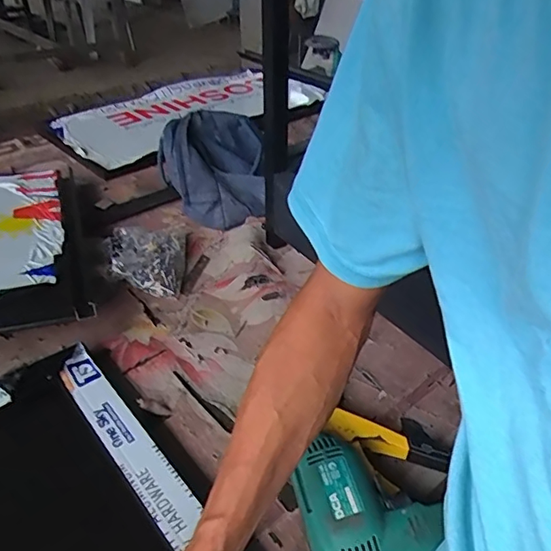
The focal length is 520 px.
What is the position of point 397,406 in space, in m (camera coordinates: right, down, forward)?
(0.139, 0.149, 0.581)

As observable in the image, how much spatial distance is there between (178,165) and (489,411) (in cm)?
70.6

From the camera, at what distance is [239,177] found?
900 mm

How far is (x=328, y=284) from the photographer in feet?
1.323

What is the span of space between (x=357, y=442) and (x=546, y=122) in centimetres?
40.2

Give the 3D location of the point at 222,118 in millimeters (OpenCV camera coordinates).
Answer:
(-95, -279, 939)

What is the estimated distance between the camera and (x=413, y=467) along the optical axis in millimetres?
513

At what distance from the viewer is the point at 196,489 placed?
1.615 ft

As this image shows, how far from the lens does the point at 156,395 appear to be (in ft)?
1.949

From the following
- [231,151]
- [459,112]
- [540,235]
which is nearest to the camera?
[540,235]

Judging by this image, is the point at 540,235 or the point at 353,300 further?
the point at 353,300

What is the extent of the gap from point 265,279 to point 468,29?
0.554 metres

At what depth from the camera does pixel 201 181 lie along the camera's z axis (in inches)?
34.31

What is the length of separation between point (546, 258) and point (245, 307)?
0.542 meters

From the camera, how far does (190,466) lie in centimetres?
52.2

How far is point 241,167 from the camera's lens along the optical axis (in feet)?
2.993

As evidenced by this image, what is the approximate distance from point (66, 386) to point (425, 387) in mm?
409

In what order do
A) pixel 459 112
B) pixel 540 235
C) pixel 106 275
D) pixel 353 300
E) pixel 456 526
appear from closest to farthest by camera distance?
1. pixel 540 235
2. pixel 459 112
3. pixel 456 526
4. pixel 353 300
5. pixel 106 275

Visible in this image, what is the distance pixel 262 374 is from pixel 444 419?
0.895 ft

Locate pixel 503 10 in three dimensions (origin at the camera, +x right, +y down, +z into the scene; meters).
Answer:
(0.087, -0.101, 0.199)

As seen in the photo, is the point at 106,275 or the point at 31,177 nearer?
the point at 106,275

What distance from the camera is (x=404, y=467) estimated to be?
1.692 feet
